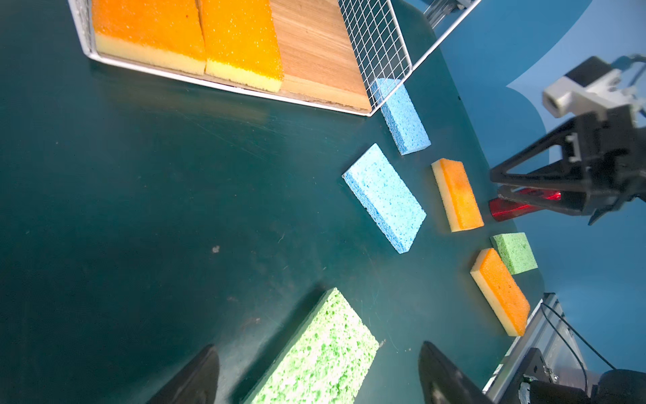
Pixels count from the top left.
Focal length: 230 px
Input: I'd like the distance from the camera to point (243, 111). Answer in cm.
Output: ~22.4 cm.
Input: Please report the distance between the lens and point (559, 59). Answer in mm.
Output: ~445 mm.
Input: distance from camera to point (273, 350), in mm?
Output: ~181 mm.
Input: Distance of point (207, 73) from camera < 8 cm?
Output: No.
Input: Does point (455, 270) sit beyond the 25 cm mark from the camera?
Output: Yes.
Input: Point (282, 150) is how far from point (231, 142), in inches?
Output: ~2.0 in.
